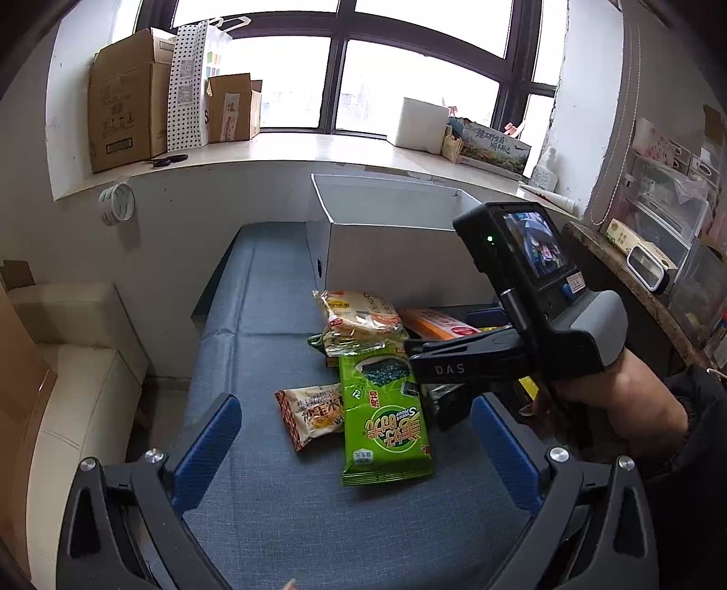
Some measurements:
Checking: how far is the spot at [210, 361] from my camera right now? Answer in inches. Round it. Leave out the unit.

10

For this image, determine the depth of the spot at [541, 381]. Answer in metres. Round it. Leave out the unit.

0.13

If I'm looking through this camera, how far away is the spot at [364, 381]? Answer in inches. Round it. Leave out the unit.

9

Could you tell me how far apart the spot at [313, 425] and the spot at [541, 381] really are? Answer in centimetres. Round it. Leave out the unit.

17

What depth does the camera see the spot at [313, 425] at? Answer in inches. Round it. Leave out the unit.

9

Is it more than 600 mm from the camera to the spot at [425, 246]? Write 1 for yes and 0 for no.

0

